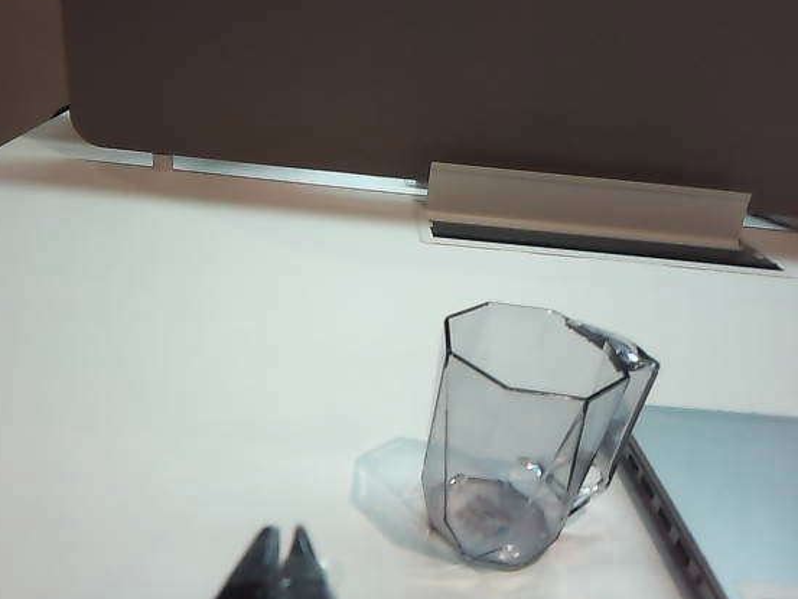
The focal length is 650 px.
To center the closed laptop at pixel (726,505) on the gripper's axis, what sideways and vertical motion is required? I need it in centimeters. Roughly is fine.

Right 20 cm, down 17 cm.

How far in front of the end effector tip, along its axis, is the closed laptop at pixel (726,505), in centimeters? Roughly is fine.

About 17 cm.

